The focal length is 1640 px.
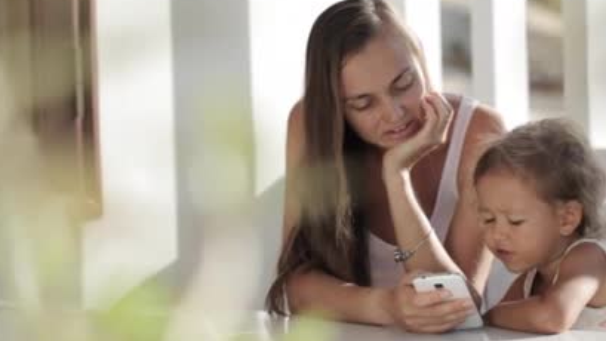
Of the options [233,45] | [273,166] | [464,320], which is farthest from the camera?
[233,45]

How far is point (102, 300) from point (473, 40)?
11.7 feet

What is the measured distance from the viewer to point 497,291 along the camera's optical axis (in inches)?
128

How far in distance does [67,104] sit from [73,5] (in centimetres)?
7

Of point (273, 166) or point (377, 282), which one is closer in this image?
point (273, 166)

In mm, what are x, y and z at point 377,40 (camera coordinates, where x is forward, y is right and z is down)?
(2807, 126, -221)

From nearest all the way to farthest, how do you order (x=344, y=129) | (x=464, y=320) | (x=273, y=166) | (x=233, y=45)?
(x=273, y=166) < (x=464, y=320) < (x=344, y=129) < (x=233, y=45)

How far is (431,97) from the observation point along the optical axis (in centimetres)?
278

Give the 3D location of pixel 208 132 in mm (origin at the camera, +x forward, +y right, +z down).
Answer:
(486, -28, -11)

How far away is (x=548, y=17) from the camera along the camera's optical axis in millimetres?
406

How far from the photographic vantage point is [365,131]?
286 cm

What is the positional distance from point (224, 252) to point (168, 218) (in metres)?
0.18

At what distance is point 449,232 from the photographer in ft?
9.74

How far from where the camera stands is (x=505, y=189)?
2609 mm

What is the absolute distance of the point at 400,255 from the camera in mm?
2742

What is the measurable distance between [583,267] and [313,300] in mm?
429

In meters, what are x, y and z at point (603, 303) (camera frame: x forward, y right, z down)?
(2.56, 0.47, 0.21)

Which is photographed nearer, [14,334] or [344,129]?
[14,334]

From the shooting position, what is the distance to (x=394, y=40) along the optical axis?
2.82 m

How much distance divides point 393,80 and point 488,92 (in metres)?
1.25

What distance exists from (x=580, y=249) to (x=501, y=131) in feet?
1.72

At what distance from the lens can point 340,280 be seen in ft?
8.79

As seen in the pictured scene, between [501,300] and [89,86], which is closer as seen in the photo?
[89,86]
